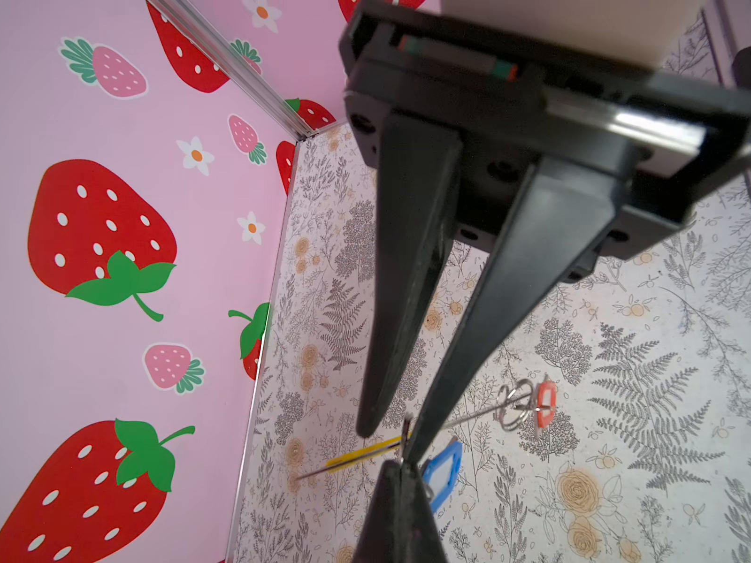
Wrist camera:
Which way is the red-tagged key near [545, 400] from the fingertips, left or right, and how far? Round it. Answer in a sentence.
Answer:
In the left-right direction, the red-tagged key near [545, 400] is displaced from the claw by 17 cm to the right.
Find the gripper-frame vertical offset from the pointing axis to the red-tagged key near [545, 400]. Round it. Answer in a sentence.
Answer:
In the end effector's frame, the vertical correction needed to align with the red-tagged key near [545, 400] is 18 cm down.
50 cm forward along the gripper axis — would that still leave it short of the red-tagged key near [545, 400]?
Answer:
No
